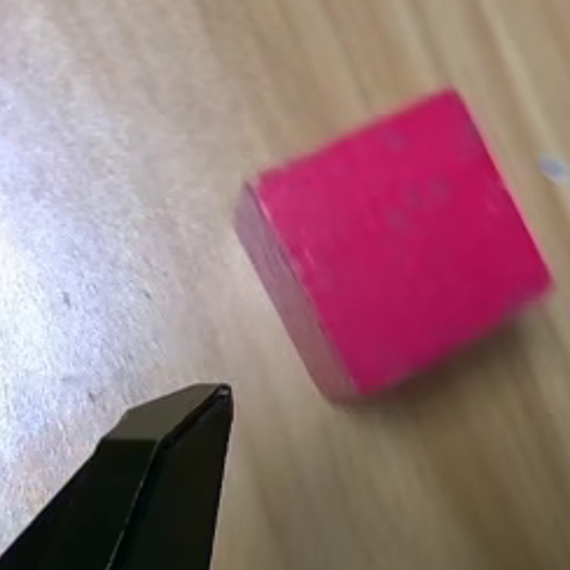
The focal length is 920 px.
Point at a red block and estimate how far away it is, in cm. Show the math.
Pixel: (393, 253)
Endpoints: (338, 141), (445, 356)
Size in the image = √((445 − 338)² + (356 − 141)²) = 240 px
Real size ≈ 3.8 cm
Distance = focal length × real size ÷ size in the image = 920 × 3.8 ÷ 240 = 14.6 cm
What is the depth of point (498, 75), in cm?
19.8
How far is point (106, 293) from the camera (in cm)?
17.4
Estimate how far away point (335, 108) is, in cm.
18.8
